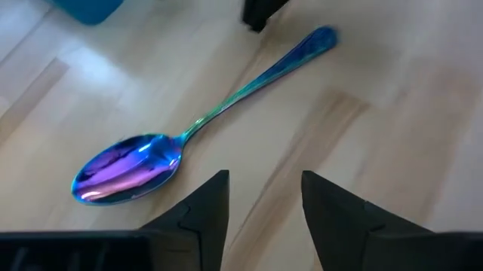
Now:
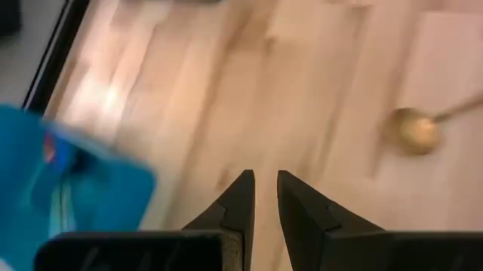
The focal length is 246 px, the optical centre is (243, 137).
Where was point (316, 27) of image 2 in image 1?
out of view
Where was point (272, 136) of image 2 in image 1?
out of view
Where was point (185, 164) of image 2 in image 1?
out of view
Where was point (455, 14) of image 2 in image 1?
out of view
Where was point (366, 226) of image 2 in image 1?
on the gripper
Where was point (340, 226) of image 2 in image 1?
on the gripper
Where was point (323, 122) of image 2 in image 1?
out of view
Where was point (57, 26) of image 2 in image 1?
out of view
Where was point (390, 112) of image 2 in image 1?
out of view
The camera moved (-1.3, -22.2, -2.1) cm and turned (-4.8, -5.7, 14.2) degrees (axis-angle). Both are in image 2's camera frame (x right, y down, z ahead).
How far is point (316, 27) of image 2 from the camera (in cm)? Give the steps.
Match in image 1: out of view, so can't triangulate
Depth ≈ 23.7 cm
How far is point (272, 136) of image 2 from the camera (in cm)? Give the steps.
Match in image 1: out of view, so can't triangulate
Depth ≈ 23.0 cm
